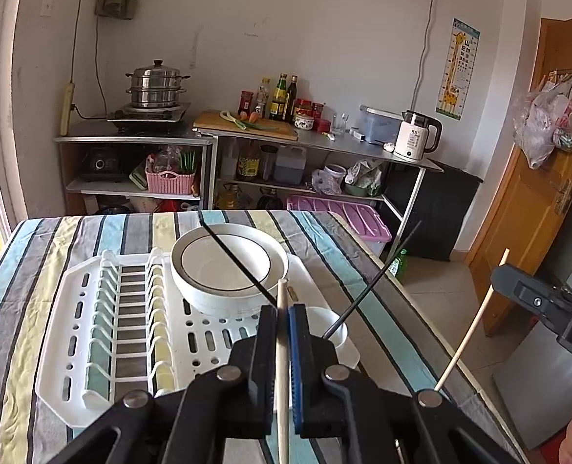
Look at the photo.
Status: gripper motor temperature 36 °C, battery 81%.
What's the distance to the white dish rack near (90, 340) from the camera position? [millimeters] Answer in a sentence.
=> I'd estimate 280 mm.
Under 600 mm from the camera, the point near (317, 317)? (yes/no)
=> Yes
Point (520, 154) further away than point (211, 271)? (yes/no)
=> Yes
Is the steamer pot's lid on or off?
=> on
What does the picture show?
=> A robot gripper holds chopsticks over a white dish rack on a striped tablecloth, with a kitchen counter of cookware and bottles behind.
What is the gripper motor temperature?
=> The gripper motor temperature is 36 °C.
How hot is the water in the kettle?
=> I can't tell the water's temperature from the photo.
